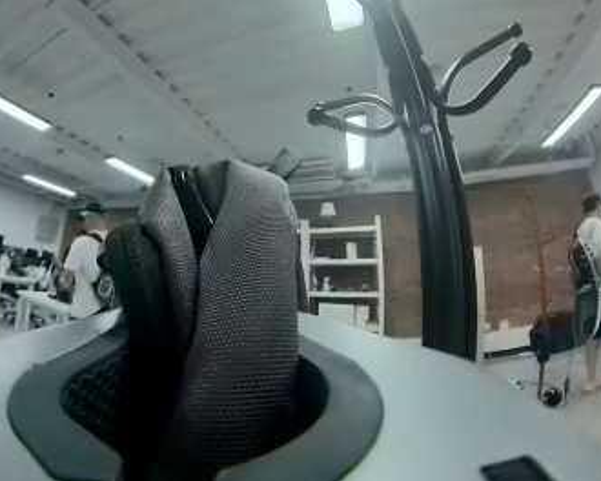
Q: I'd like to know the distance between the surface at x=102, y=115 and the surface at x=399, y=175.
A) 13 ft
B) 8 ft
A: A
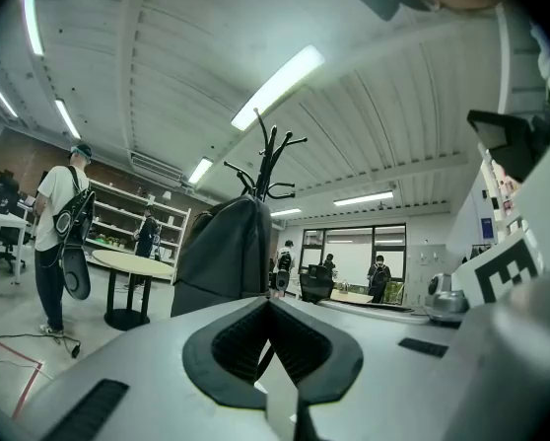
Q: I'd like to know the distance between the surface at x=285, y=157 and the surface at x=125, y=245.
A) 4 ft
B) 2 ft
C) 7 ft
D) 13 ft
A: D
